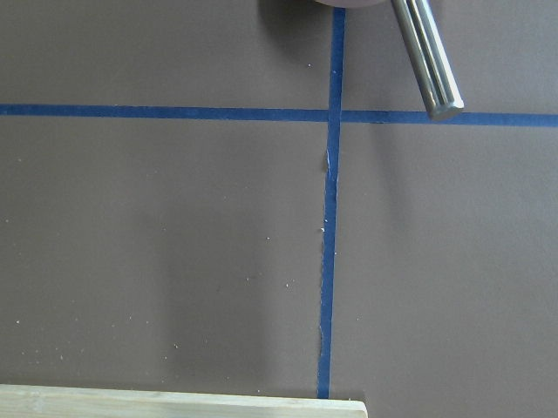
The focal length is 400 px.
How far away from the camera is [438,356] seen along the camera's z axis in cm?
33.7

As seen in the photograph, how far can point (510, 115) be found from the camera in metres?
0.327

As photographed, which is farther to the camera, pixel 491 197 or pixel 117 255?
pixel 117 255

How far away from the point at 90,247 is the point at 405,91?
30.2 centimetres

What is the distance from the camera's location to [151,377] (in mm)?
355

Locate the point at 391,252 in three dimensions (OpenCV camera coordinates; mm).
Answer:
(93, 38, 337)

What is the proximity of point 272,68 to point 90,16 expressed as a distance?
0.543 ft

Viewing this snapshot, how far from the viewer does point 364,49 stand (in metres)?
0.333

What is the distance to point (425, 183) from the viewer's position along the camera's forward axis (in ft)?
1.093

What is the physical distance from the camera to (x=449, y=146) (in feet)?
1.086

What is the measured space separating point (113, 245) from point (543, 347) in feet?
1.225

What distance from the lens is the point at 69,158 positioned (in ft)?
1.160

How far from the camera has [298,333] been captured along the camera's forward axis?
0.344 meters

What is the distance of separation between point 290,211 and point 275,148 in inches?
2.15

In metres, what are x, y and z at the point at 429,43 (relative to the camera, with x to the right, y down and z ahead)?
(0.083, -0.091, 0.224)

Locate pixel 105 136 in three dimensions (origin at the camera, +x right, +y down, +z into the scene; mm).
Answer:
(-152, -62, 350)

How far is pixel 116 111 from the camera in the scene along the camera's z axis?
13.73 inches

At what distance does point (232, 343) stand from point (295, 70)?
23.9 centimetres

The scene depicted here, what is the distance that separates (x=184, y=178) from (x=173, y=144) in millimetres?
30

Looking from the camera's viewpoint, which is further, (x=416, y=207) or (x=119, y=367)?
(x=119, y=367)
